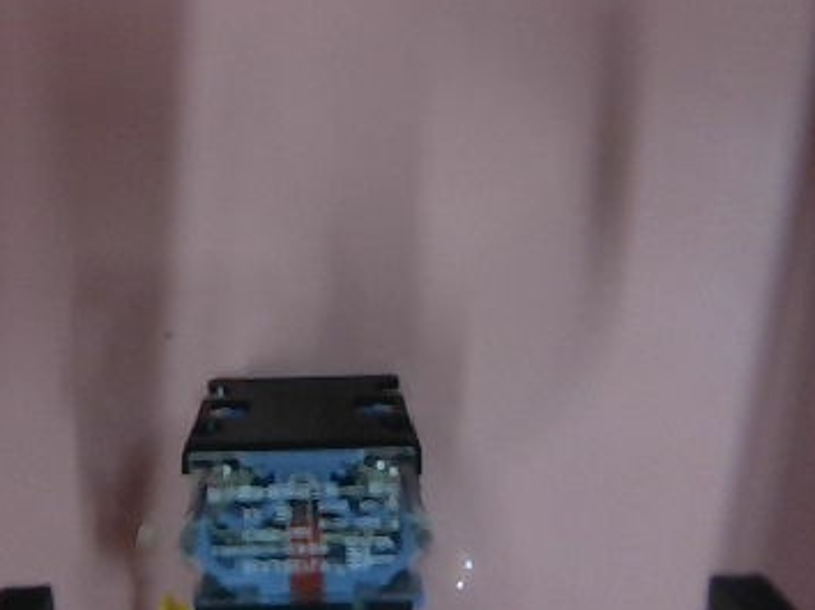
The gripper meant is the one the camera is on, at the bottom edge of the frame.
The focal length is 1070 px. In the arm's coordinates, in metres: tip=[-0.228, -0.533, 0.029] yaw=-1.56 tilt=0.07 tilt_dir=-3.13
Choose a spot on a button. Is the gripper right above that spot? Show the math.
Button: at (307, 528)
Spot straight below the gripper: (374, 604)
Offset right in the image ≈ -0.010 m
Offset up in the image ≈ 0.015 m
Image right, in the arm's axes = (cos(yaw), sin(yaw)) = (cos(-1.56), sin(-1.56)) = (0.011, -1.000)
Image up, in the arm's axes = (-sin(yaw), cos(yaw)) = (1.000, 0.011)
Move = offset right · image right + offset up · image up = -0.010 · (0.011, -1.000) + 0.015 · (1.000, 0.011) = (0.015, 0.010) m
Goal = tip + move = (-0.228, -0.533) + (0.015, 0.010) = (-0.213, -0.523) m
Distance to move = √(0.015² + 0.010²) = 0.018 m
Lined up (within 0.02 m)? 0.018 < 0.02, so yes
